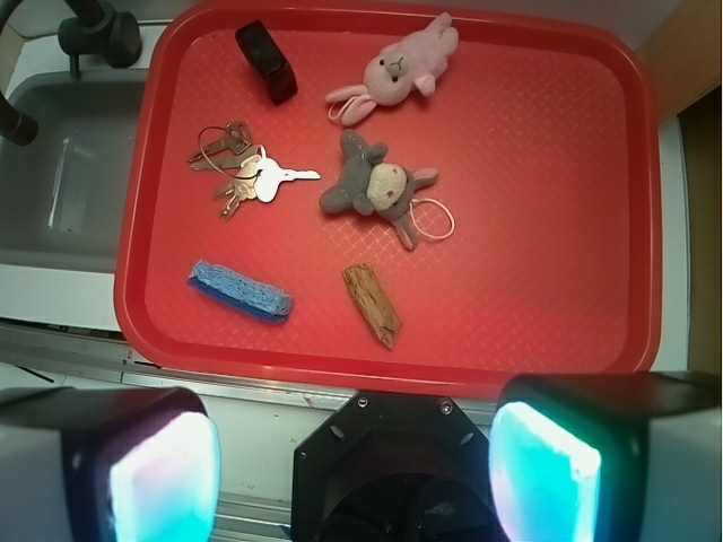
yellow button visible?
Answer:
no
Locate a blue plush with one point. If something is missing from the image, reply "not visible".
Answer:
not visible
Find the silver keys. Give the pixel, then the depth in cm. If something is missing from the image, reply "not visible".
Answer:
250,173, 29.4 cm
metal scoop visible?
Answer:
no
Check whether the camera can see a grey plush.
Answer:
yes
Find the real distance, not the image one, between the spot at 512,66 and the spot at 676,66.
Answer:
12.9 cm
